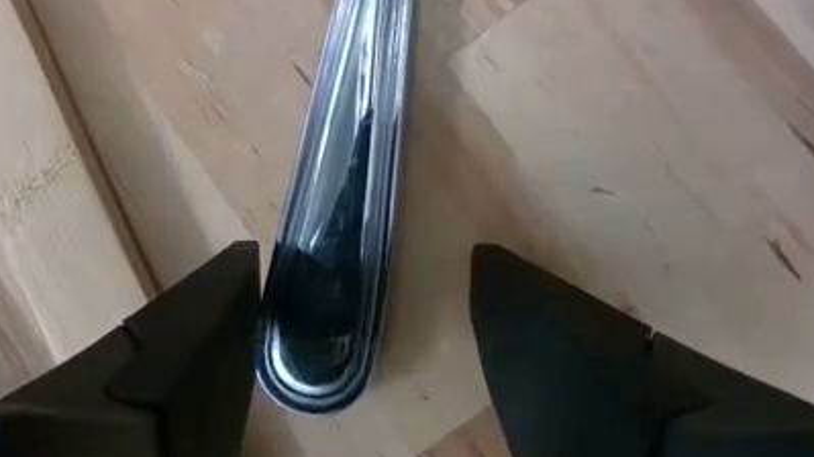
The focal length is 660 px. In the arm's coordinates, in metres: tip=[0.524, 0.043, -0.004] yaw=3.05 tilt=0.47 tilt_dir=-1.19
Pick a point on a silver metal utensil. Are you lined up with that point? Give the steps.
Silver metal utensil: at (351, 143)
Going straight down, the gripper lands at: (375, 285)
Error right in the image ~ 0.001 m
Error up in the image ~ 0.021 m
Image right, in the arm's axes = (cos(yaw), sin(yaw)) = (cos(3.05), sin(3.05)) = (-0.996, 0.091)
Image up, in the arm's axes = (-sin(yaw), cos(yaw)) = (-0.091, -0.996)
Move = error right * image right + error up * image up = 0.001 * (-0.996, 0.091) + 0.021 * (-0.091, -0.996) = (-0.003, -0.021) m
Target = tip + move = (0.524, 0.043) + (-0.003, -0.021) = (0.521, 0.022) m
Length of the move = sqrt((-0.003)**2 + (-0.021)**2) = 0.021 m
Lined up (within 0.02 m)? 0.021 >= 0.02, so no
